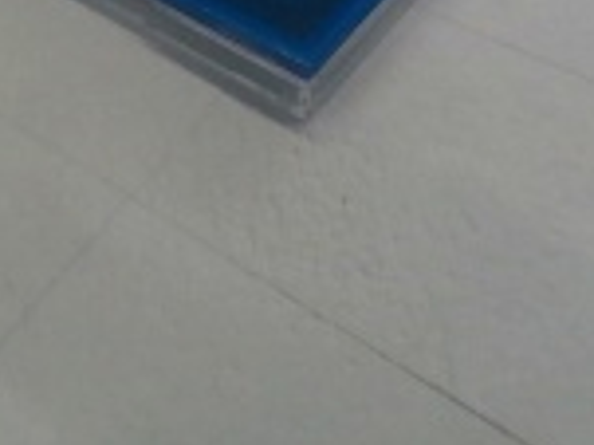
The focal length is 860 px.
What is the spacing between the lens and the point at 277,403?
18.7 centimetres

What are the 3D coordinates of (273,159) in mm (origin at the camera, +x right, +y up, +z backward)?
(-7, 16, -217)

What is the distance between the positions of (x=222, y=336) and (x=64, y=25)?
10.5 centimetres

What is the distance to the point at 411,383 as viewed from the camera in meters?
0.191

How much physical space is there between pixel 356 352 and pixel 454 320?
23 mm

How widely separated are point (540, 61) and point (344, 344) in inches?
3.74

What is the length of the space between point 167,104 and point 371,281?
2.78 inches

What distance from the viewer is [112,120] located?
221 mm

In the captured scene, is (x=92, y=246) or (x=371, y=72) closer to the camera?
(x=92, y=246)

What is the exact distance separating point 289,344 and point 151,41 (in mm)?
95

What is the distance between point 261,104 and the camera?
0.225m

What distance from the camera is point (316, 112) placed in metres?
0.224

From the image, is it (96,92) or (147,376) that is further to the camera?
(96,92)

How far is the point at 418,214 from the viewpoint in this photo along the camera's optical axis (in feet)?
0.691

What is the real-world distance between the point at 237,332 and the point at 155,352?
0.019 metres

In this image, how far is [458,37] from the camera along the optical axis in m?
0.237

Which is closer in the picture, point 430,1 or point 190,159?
point 190,159

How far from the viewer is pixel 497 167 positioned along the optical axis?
0.714ft

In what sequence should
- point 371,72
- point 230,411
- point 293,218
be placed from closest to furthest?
1. point 230,411
2. point 293,218
3. point 371,72

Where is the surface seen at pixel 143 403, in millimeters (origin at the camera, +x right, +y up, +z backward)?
(-33, -39, -185)

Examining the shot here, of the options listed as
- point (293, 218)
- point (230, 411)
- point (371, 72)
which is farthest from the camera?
point (371, 72)

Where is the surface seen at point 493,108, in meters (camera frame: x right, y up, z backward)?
(0.048, 0.029, -0.226)

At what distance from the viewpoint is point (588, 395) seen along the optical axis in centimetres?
19.2
